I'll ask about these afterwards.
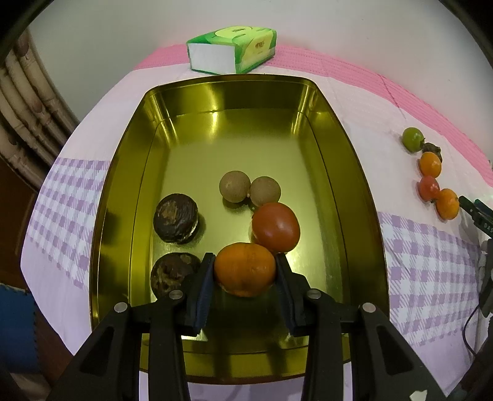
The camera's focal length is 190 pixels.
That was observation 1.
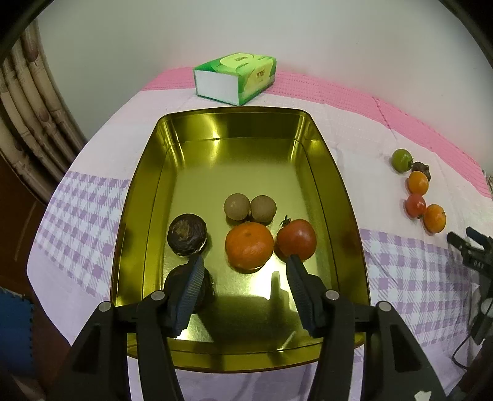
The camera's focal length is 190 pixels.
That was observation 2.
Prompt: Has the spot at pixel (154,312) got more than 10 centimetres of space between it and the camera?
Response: Nope.

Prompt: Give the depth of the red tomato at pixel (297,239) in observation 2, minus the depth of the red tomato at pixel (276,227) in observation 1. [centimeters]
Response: 3.3 centimetres.

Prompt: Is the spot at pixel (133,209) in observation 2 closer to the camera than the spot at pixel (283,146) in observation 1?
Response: Yep.

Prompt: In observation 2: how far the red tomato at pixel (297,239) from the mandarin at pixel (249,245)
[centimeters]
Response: 3.9 centimetres.

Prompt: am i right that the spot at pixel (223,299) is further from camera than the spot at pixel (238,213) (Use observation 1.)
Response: Nope.

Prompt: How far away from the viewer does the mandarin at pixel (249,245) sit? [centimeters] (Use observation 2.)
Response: 13.7 centimetres.

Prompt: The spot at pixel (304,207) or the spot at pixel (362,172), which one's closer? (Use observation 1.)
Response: The spot at pixel (362,172).

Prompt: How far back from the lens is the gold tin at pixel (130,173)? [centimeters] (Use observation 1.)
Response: 13.7 centimetres.

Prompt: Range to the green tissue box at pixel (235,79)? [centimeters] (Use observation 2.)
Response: 23.7 centimetres.

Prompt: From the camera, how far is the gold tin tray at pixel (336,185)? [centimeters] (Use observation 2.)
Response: 15.1 centimetres.

